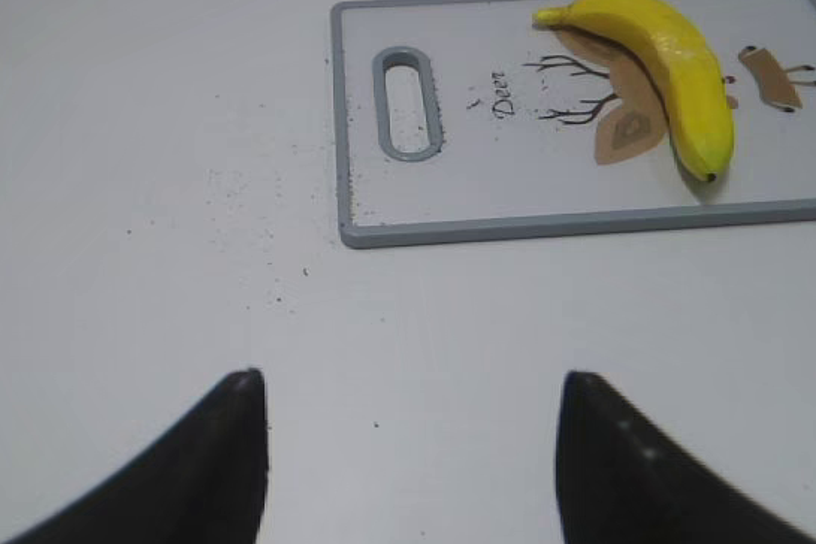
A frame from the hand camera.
How far sideways must you move the gripper to be aligned with the cutting board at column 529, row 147? Reply in plain English.
Measured left/right from the fingertips, the cutting board sits 7.6cm to the right.
With 19cm more along my pointing direction, would I still be short of the cutting board? Write 1 for yes and 0 for no.
1
The plastic banana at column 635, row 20 - right of the hand or not? Write 1 for yes and 0 for no.
1
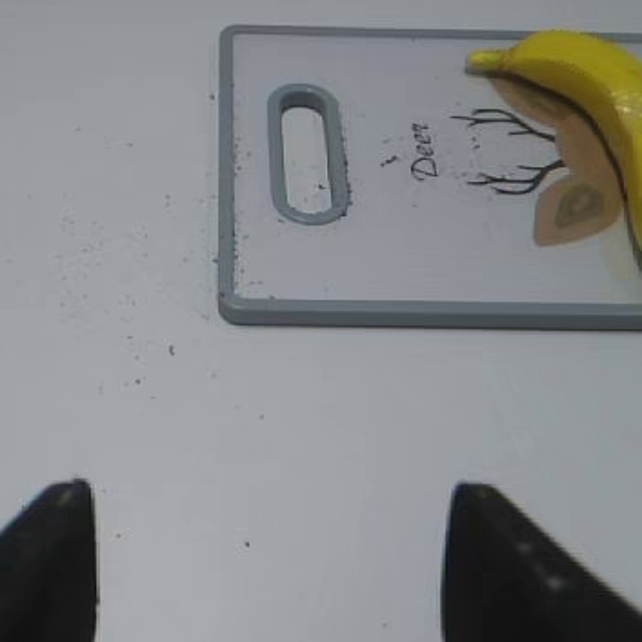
How far sideways must you move the gripper to be aligned with the plastic banana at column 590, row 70? Reply in plain English.
Measured left/right from the fingertips, the plastic banana sits 17.6cm to the right.
With 20cm more along my pointing direction, would I still be short of the cutting board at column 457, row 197? Write 1 for yes and 0 for no.
1
The cutting board - right of the hand or not? Write 1 for yes and 0 for no.
1
